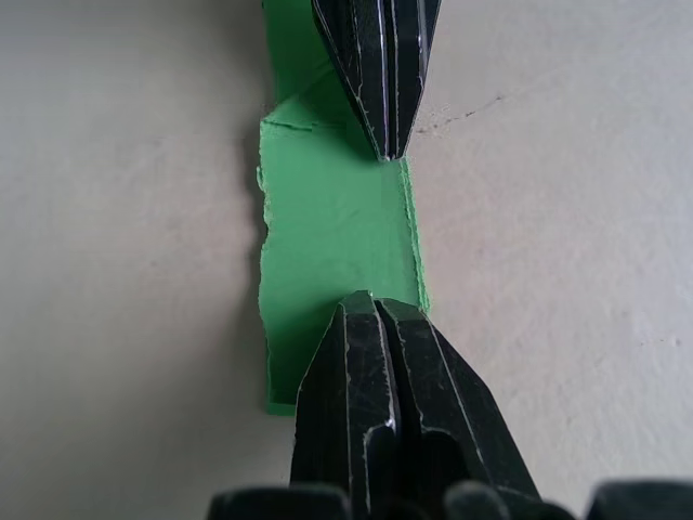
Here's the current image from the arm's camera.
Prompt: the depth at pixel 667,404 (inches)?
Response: 4 inches

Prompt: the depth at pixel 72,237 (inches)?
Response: 4 inches

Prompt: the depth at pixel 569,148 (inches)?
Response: 5 inches

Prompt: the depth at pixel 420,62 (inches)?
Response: 4 inches

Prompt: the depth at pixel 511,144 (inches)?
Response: 5 inches

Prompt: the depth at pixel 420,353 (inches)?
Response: 3 inches

